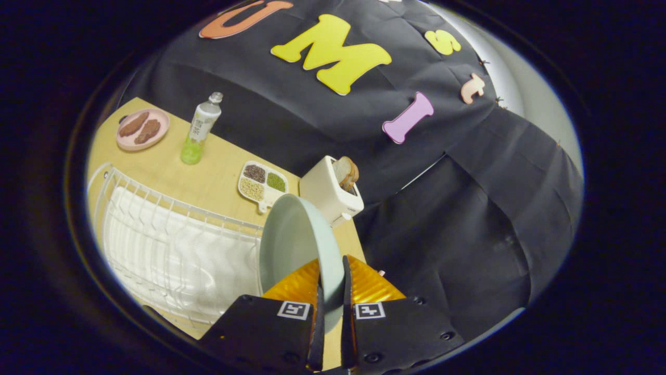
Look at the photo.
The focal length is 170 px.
Is the toaster seen at <325, 196> further back in the scene than the spot at pixel <334, 298>? Write 1 for yes and 0 for no.
1
From where this photo was taken, how far away is the spot at pixel <330, 285> (metres)? Digits only.
0.095
What is the Euclidean distance between the spot at pixel <313, 149> and the toaster seen at <325, 196> (metres)? Digits only.
0.277
From this vantage point, how far off is the spot at pixel <386, 307> (metres)? Digits only.
0.061
